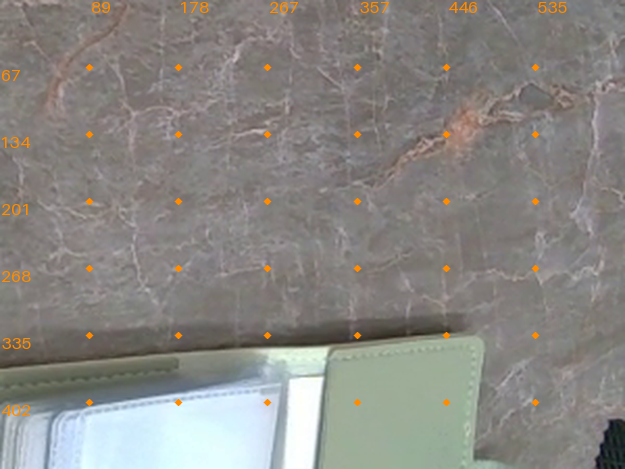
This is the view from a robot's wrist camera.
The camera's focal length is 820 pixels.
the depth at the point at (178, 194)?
Approx. 19.0 cm
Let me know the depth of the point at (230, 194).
Approx. 19.9 cm
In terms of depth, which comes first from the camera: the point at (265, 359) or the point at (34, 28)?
The point at (34, 28)
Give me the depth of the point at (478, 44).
Approx. 24.2 cm
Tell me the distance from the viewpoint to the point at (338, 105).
Approx. 21.4 cm
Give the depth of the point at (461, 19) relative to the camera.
Approx. 23.6 cm
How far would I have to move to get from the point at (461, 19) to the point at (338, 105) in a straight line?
Approx. 5.0 cm
